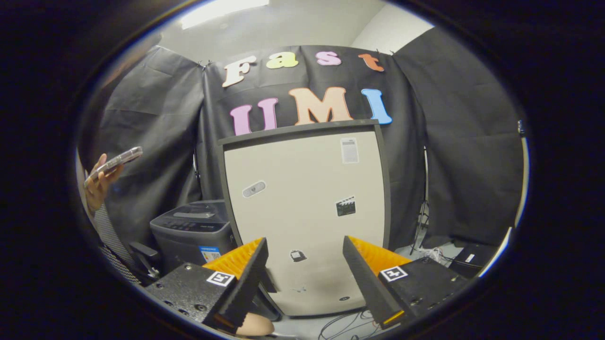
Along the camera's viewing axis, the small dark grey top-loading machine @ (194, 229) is 13.2in out.
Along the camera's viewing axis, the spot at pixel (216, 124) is 31.7in out.
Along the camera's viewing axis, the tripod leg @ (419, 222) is 33.7in out.
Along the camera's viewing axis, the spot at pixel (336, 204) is 12.3in out.
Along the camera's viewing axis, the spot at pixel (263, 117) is 32.3in out.
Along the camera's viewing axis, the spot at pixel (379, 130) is 12.5in out.
